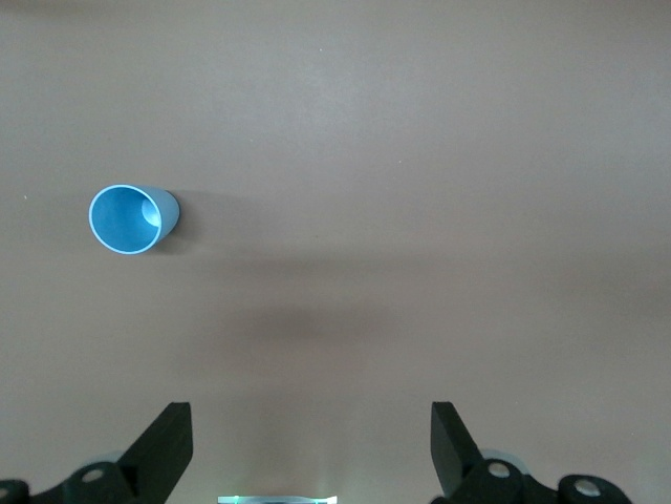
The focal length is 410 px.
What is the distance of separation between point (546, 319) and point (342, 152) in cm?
40.6

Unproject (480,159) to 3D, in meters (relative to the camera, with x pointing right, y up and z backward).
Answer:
(0.196, 0.135, -0.560)

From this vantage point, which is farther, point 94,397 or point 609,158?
point 94,397

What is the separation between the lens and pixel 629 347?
65.0 centimetres

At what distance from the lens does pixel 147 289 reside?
58.0 centimetres

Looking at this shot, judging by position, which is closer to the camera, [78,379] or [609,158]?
[609,158]

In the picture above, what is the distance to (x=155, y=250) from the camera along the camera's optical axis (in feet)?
1.859

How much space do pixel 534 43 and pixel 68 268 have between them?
70.0 cm

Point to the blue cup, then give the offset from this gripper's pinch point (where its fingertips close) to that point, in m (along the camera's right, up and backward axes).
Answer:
(131,219), offset (-0.258, 0.109, -0.359)

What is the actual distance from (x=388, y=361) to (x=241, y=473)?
310 millimetres

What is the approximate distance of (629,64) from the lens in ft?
1.769

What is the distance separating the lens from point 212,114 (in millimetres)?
525

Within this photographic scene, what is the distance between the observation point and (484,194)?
57.4 centimetres

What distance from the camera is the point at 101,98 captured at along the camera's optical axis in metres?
0.512

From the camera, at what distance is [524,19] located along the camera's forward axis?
0.517 m

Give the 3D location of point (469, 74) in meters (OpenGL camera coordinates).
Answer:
(0.171, 0.240, -0.531)

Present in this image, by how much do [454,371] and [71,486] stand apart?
24.04 inches

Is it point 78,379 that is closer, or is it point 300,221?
point 300,221
